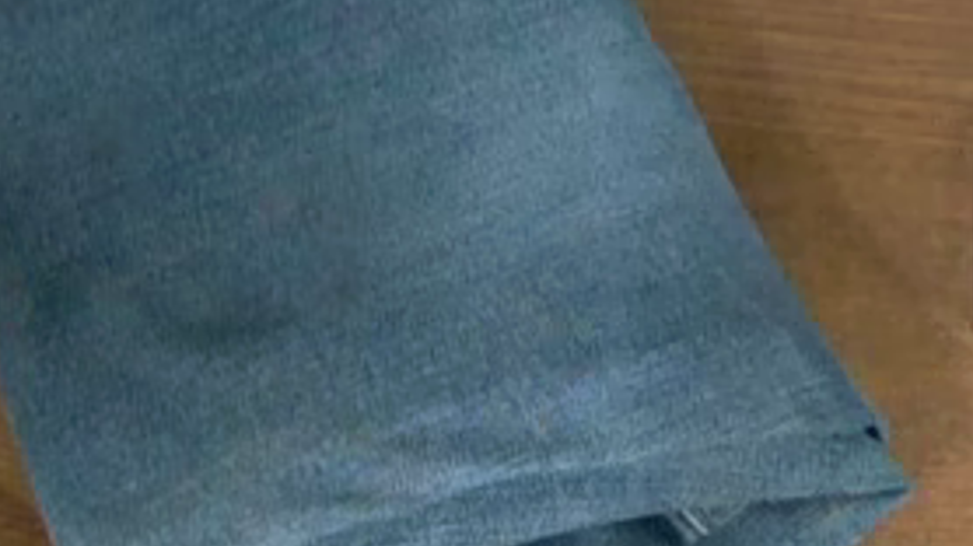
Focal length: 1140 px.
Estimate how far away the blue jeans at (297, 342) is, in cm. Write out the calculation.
Real span ~ 18.5 cm
Edge pixels: (24, 460), (719, 161)
Span in pixels = sqrt((719 - 24)**2 + (460 - 161)**2) = 757 px
Depth = focal length * real span / span in pixels = 1140 * 18.5 / 757 = 27.9 cm
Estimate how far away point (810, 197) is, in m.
0.34
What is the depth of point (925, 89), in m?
0.35
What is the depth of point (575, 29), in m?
0.30
